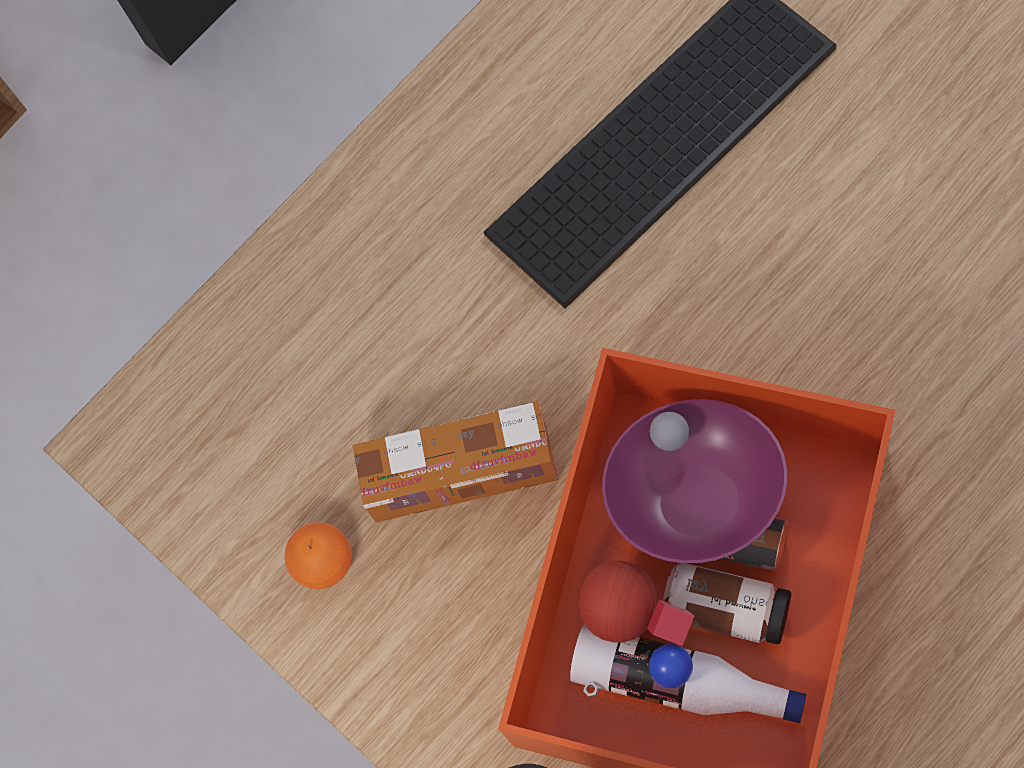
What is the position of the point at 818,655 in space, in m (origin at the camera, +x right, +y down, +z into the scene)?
(0.311, 0.275, 1.861)

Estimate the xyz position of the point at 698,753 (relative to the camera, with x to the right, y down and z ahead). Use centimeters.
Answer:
(18.7, 37.1, 184.5)

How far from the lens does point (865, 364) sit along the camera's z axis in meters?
1.959

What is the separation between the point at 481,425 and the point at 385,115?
0.431 meters

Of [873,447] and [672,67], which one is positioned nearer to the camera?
[873,447]

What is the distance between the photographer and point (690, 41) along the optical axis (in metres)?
2.098

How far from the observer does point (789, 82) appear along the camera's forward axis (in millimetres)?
2065

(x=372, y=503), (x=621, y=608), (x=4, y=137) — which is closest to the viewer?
(x=621, y=608)

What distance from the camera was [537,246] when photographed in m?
2.037

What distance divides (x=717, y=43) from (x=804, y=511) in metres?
0.554

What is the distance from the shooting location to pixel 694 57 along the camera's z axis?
2087mm

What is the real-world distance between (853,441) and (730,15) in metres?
0.524

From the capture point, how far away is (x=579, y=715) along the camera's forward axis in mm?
1873

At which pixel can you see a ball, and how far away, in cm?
(669, 431), 185.0 cm

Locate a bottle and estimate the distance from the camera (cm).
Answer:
(695,696), 181.0 cm

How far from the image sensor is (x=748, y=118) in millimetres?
2057

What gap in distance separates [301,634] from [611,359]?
439 mm

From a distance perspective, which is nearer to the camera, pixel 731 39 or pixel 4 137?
pixel 731 39

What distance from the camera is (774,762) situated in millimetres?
1832
